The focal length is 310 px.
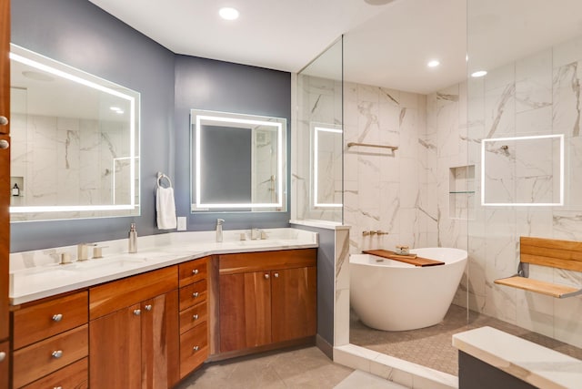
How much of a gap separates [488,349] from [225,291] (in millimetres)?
1857

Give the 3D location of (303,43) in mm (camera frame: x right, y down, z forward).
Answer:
(104, -1277, 2637)

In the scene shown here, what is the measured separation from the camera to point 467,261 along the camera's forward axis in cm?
252

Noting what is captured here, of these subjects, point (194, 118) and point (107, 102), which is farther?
point (194, 118)

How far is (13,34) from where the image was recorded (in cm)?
167

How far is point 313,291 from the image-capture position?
2691mm

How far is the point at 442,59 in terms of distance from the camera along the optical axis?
10.2 feet

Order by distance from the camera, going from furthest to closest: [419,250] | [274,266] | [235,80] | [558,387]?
[419,250] > [235,80] > [274,266] > [558,387]

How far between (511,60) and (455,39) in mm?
1044

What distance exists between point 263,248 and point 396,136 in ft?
7.98

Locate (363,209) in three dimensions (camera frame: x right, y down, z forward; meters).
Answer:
(0.86, 0.18, 3.72)

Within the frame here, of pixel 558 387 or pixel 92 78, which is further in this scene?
pixel 92 78

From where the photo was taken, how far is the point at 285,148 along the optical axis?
3.18 meters

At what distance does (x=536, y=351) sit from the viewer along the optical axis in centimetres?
95

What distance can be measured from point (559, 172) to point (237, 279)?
217 cm

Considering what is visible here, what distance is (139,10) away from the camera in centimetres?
217

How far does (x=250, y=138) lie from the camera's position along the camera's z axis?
10.0 feet

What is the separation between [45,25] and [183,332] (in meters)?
2.07

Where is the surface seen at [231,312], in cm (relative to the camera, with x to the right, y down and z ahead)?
(-46, 92, 243)

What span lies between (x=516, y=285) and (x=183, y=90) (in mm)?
2949

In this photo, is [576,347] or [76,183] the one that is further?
[76,183]

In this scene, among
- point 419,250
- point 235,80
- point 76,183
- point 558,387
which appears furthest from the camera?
point 419,250

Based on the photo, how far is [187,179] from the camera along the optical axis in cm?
285
